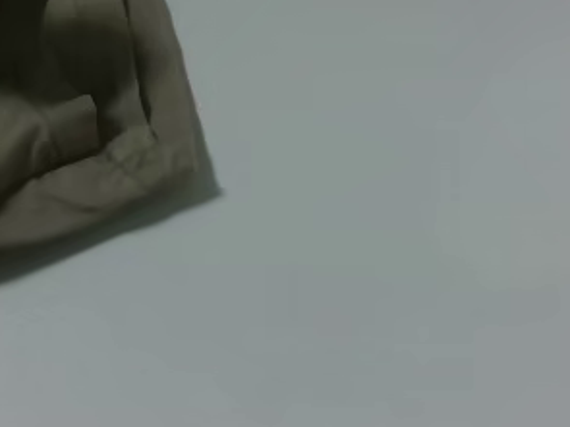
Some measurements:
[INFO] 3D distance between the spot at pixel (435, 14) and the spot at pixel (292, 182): 12.0 centimeters
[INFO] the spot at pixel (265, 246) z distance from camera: 46.8 centimeters
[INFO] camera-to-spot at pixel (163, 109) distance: 50.5 centimeters
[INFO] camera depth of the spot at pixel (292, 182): 48.8 centimeters
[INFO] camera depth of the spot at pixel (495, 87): 51.9 centimeters
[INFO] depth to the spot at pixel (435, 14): 54.9 centimeters
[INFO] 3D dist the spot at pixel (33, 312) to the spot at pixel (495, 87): 22.1 centimeters
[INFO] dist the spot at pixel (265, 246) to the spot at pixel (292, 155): 4.9 centimeters
